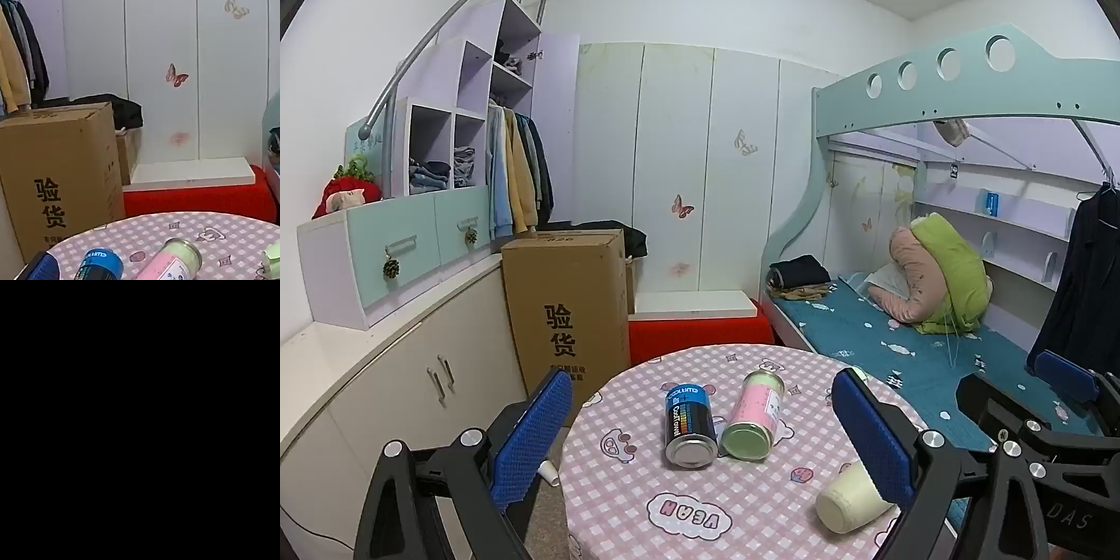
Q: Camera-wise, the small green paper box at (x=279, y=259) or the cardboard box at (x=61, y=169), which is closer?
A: The small green paper box
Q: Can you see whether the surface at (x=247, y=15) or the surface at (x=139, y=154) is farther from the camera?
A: The surface at (x=139, y=154)
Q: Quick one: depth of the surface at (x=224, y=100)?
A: 1.85 m
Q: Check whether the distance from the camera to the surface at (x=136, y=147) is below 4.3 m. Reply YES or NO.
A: YES
